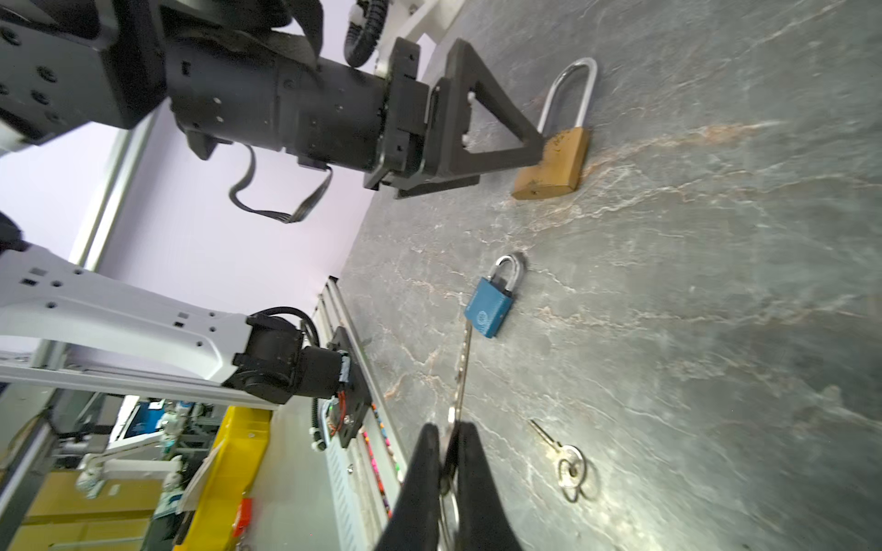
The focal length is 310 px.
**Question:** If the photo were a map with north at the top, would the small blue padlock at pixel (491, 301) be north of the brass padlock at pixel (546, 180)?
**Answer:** no

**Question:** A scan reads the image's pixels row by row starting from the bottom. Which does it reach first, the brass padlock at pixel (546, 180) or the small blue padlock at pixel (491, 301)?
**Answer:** the small blue padlock

